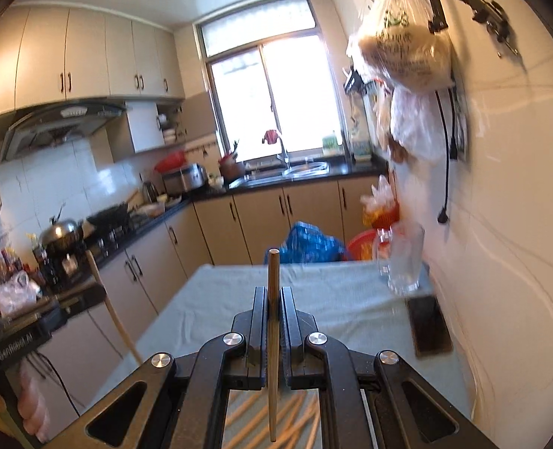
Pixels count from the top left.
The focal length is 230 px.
The Euclidean distance from the dark phone near 429,325 to point 198,62 measures 248.0 centimeters.
The z-distance from the camera to point 405,265 is 44.6 centimeters.
Of the dark phone near 429,325 and point 212,347, the one nearer the lens is point 212,347.
